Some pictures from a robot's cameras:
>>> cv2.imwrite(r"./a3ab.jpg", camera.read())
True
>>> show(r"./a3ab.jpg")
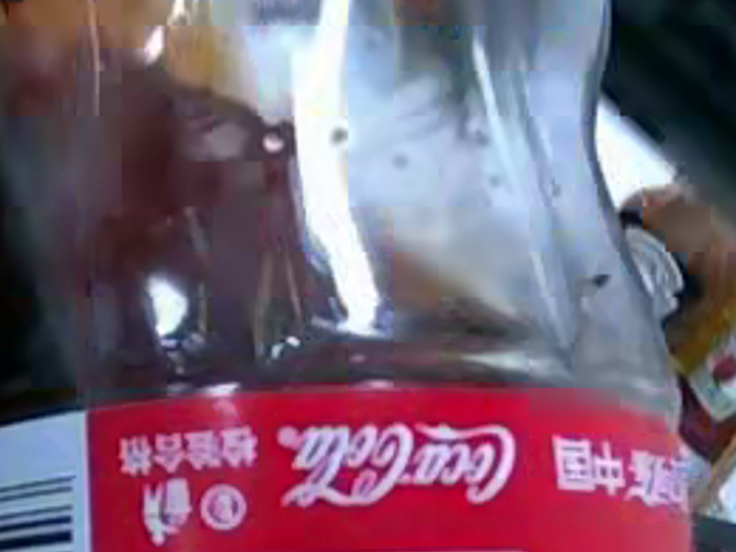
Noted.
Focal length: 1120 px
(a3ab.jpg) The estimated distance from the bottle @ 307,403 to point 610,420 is 20 mm.
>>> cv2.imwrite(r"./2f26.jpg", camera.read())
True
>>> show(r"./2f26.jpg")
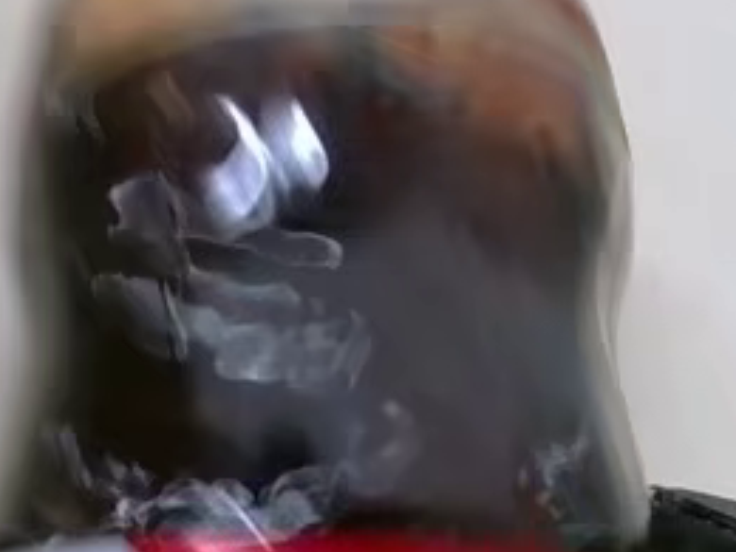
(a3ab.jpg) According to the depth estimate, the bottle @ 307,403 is 63 mm from the camera.
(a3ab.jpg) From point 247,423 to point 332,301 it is 10 mm.
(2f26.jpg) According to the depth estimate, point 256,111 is 97 mm from the camera.
